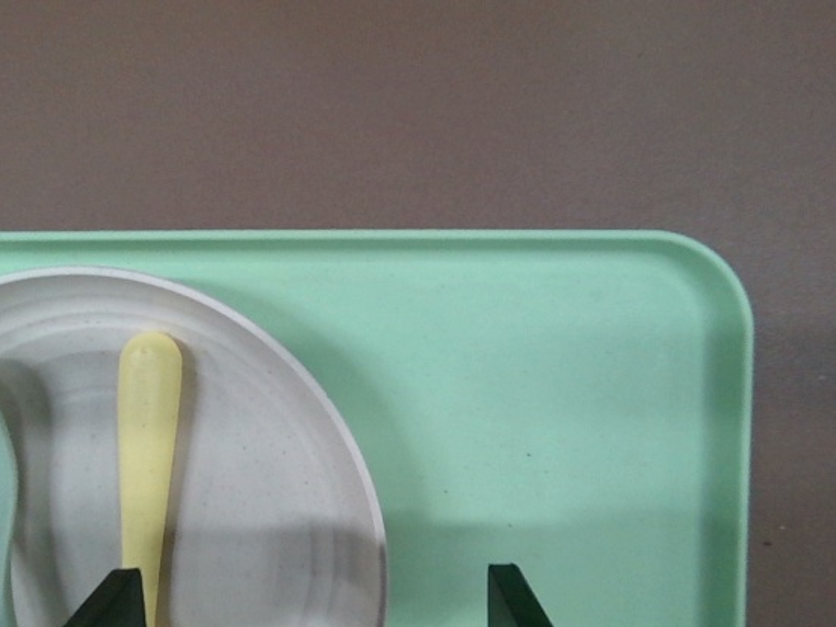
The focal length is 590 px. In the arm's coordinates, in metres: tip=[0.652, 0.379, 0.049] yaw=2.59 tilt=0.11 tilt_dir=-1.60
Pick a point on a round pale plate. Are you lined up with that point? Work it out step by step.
Round pale plate: pixel (272, 573)
Where the gripper would land: (330, 534)
Offset right in the image ≈ -0.021 m
Offset up in the image ≈ -0.015 m
Image right, in the arm's axes = (cos(yaw), sin(yaw)) = (cos(2.59), sin(2.59)) = (-0.852, 0.524)
Image up, in the arm's axes = (-sin(yaw), cos(yaw)) = (-0.524, -0.852)
Move = offset right × image right + offset up × image up = -0.021 × (-0.852, 0.524) + (-0.015) × (-0.524, -0.852) = (0.026, 0.002) m
New position = tip + move = (0.652, 0.379) + (0.026, 0.002) = (0.678, 0.381) m
Distance to move = √(0.026² + 0.002²) = 0.026 m
Lined up (within 0.02 m)? 0.026 ≥ 0.02, so no
